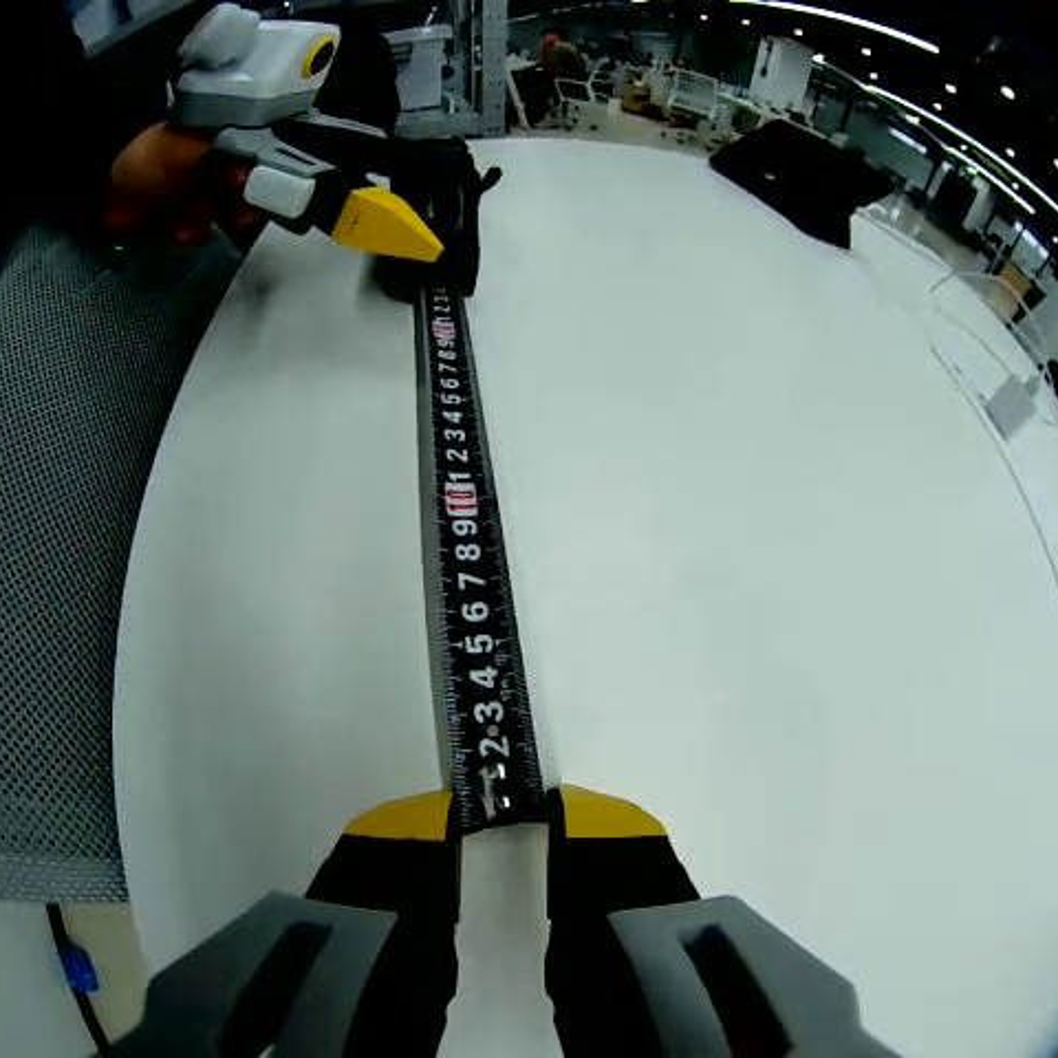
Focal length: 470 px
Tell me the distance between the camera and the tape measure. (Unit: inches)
4.9
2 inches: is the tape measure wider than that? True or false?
false
